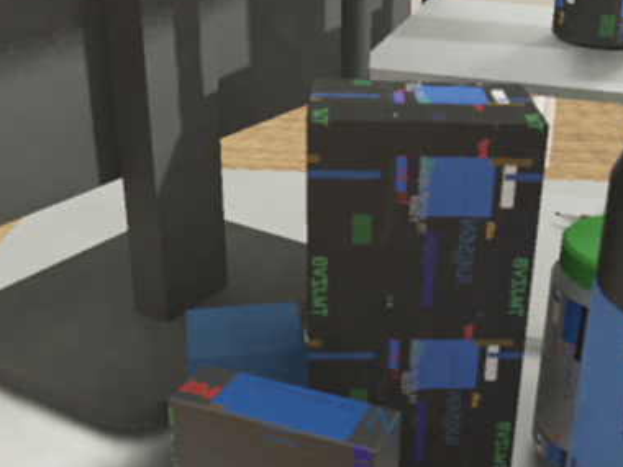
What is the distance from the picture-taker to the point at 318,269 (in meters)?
0.36

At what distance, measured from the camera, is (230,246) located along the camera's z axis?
24.81 inches

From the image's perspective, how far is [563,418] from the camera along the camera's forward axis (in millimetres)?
401

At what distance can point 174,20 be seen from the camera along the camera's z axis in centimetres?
48.0

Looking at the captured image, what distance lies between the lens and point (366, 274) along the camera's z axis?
1.172 feet

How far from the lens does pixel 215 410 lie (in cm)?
32.1

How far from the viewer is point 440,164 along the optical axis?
0.34 m

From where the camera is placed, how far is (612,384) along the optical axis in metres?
0.27
